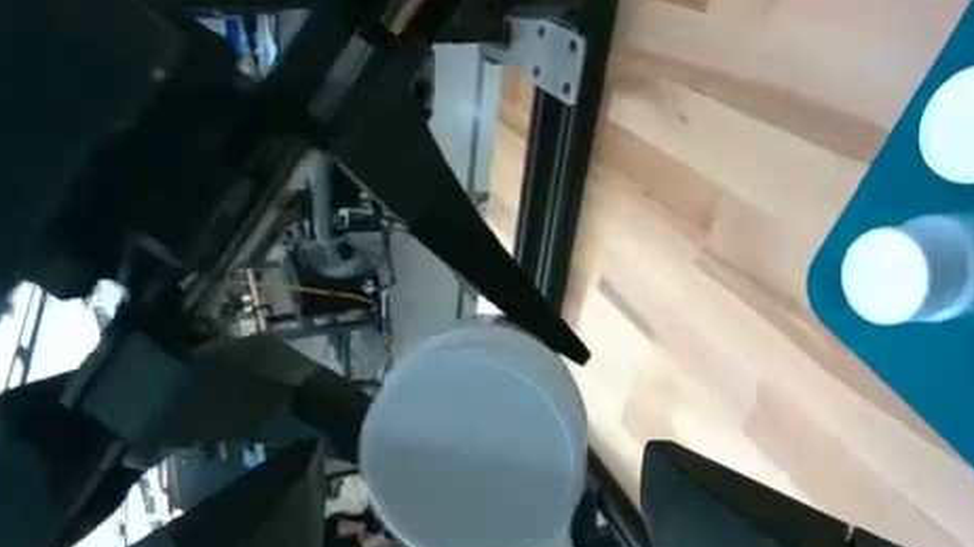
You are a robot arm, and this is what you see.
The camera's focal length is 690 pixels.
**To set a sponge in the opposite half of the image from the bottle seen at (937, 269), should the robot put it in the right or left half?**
Left

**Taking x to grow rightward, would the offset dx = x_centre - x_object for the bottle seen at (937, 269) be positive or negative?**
Negative

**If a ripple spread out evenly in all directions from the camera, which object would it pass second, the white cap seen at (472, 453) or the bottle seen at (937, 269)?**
The bottle

